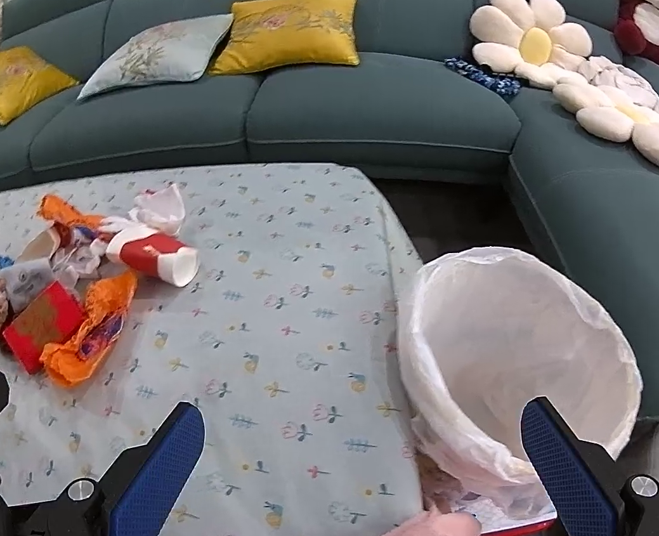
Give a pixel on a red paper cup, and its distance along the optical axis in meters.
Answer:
(153, 254), 0.381 meters

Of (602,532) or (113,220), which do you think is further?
(113,220)

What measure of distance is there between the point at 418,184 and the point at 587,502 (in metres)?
1.303

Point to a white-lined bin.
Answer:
(521,372)

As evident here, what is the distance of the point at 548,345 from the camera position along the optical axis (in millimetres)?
422

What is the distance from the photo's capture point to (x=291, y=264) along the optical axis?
42.6 cm

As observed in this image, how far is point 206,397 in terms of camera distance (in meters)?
0.314

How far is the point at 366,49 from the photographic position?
1.196m

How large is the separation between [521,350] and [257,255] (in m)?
0.347

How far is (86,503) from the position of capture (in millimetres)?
61

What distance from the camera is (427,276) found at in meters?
0.363

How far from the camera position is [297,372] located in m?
0.333

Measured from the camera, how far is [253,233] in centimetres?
46.3

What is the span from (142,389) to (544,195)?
801 mm

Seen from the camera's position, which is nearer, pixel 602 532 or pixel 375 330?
pixel 602 532

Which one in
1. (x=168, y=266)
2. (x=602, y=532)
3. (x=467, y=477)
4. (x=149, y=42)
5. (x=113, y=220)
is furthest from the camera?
(x=149, y=42)

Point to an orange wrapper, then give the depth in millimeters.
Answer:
[91,335], 344 millimeters

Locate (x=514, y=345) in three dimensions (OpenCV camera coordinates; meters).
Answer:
(0.236, 0.097, 0.459)

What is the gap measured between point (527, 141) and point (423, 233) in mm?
415

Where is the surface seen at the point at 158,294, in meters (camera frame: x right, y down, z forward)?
(-0.184, 0.025, 0.395)

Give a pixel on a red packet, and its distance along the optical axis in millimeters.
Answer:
(40, 325), 321 millimeters
